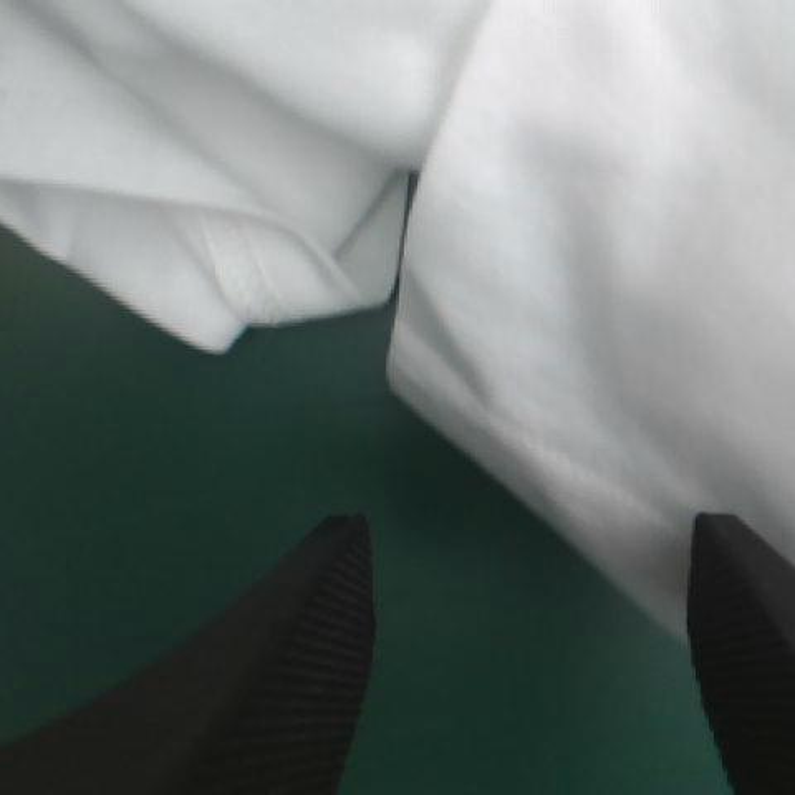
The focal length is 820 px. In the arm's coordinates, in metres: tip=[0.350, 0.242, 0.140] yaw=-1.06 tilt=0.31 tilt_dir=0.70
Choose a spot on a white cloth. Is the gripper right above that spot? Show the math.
White cloth: at (727, 239)
Spot straight below the gripper: (534, 500)
Error right in the picture ≈ 0.028 m
Error up in the picture ≈ 0.050 m
Picture right, in the arm's axes = (cos(yaw), sin(yaw)) = (cos(-1.06), sin(-1.06)) = (0.489, -0.872)
Picture up, in the arm's axes = (-sin(yaw), cos(yaw)) = (0.872, 0.489)
Move = error right × picture right + error up × picture up = 0.028 × (0.489, -0.872) + 0.050 × (0.872, 0.489) = (0.057, 0.000) m
New position = tip + move = (0.350, 0.242) + (0.057, 0.000) = (0.407, 0.242) m
Distance to move = √(0.057² + 0.000²) = 0.057 m
Lined up (within 0.02 m)? 0.057 ≥ 0.02, so no
